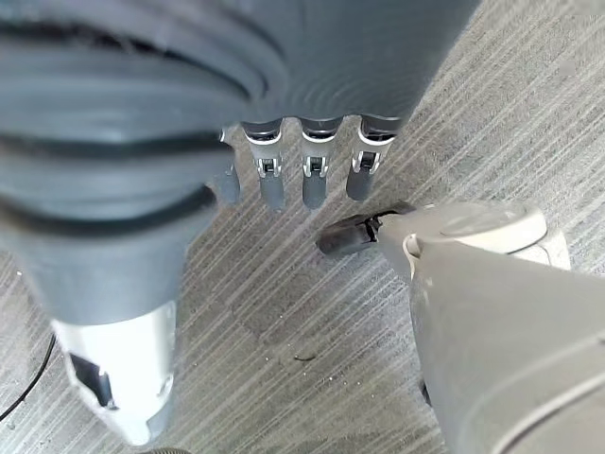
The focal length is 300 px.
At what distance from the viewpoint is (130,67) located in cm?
3.8

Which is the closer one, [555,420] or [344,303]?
[555,420]

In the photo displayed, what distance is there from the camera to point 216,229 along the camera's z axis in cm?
64.7

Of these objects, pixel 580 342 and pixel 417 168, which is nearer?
pixel 580 342

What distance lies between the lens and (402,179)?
1.808 ft

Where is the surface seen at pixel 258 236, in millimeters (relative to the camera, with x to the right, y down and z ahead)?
(-61, -12, 630)

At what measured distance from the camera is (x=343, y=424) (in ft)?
2.18

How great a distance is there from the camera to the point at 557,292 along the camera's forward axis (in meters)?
0.15

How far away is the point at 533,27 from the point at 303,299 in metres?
0.61

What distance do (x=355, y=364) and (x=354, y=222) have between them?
307 millimetres

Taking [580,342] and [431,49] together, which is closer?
[431,49]

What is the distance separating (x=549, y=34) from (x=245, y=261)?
25.89 inches

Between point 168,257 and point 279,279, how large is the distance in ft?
1.91

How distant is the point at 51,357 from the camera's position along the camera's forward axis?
0.81m

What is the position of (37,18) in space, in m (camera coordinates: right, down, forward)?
(-0.029, -0.026, 0.034)

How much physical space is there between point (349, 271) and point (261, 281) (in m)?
0.19

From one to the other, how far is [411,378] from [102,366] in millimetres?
669

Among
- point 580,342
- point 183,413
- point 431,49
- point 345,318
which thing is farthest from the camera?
point 183,413

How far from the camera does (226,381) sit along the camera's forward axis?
0.71 m

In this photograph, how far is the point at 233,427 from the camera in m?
0.73

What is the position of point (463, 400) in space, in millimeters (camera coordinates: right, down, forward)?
(87, 78, 148)

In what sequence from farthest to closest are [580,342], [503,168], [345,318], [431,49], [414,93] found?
[345,318] → [503,168] → [580,342] → [414,93] → [431,49]

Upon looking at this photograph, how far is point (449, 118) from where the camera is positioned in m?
0.52
